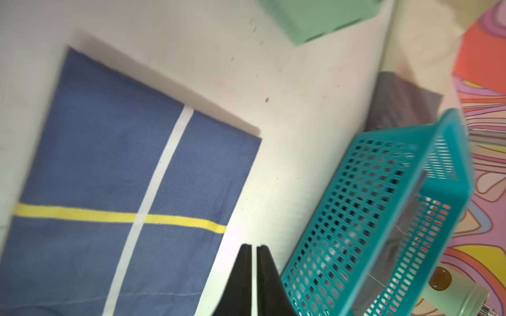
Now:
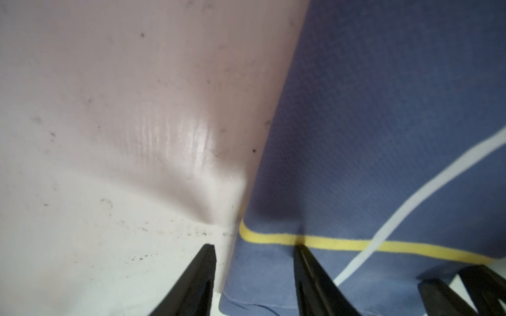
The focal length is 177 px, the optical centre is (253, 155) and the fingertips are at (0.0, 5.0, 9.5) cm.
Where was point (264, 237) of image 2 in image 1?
[38, 210]
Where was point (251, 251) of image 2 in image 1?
[23, 228]
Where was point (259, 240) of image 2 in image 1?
[32, 214]
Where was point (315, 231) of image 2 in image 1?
[85, 204]
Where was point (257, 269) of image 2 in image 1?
[31, 251]
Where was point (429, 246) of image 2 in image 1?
[182, 218]
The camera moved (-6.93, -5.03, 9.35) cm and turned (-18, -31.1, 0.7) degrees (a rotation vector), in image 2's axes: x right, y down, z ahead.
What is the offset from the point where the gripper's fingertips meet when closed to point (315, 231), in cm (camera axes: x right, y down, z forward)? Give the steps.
Match in image 1: (85, 204)
Lens distortion: small
Without the rotation = (85, 204) rotated by (18, 31.1, -0.7) degrees = (217, 142)
Disparity in x = 217 - 315 = -98 px
Pixels from centre = 217 - 253 = -36 px
Depth = (focal length * move right - pixels from centre * move ahead) / disparity = (177 * (-6.93) - (-36) * 9.35) / (-98) = (-1226.61 - (-336.6)) / (-98) = -890.01 / (-98) = 9.1 cm
Right of the camera: about 3.2 cm
Down from the camera: about 3.6 cm
From the fingertips = (right, down, depth) - fingertips = (3.2, 3.6, 9.1) - (0.0, 5.0, 9.5) = (3.2, -1.4, -0.4) cm
Between the fingers? maybe
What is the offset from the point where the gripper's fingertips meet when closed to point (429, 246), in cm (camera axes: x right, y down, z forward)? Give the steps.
Match in image 1: (182, 218)
Lens distortion: small
Without the rotation = (182, 218) rotated by (18, 31.1, -0.7) degrees = (284, 157)
Disparity in x = 284 - 429 = -145 px
Pixels from centre = 284 - 253 = 31 px
Depth = (focal length * move right - pixels from centre * move ahead) / disparity = (177 * (-6.93) - 31 * 9.35) / (-145) = (-1226.61 - 289.85) / (-145) = -1516.46 / (-145) = 10.5 cm
Right of the camera: about 10.5 cm
Down from the camera: about 5.1 cm
From the fingertips = (right, down, depth) - fingertips = (10.5, 5.1, 10.5) - (0.0, 5.0, 9.5) = (10.5, 0.1, 1.0) cm
Between the fingers? no
